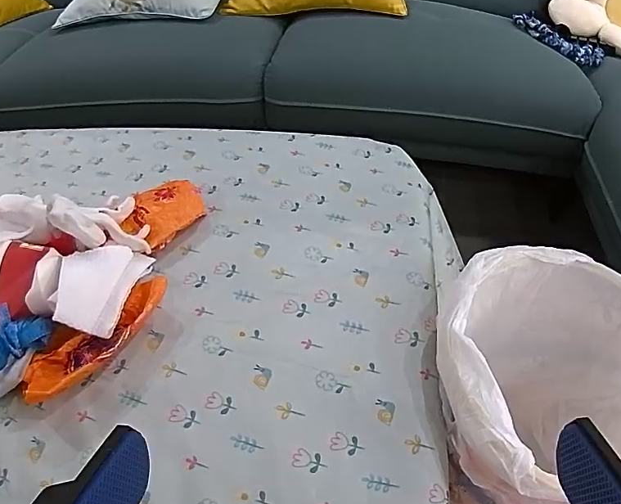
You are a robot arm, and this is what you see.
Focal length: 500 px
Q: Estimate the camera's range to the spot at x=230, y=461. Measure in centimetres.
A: I'd say 33.0 cm.
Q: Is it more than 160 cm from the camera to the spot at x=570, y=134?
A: No
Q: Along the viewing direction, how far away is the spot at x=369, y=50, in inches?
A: Around 38.0 in.
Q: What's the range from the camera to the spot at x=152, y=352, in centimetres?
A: Approximately 39.7 cm.
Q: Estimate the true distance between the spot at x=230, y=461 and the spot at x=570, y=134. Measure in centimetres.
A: Estimated: 93.9 cm.
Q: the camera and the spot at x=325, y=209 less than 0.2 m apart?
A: No
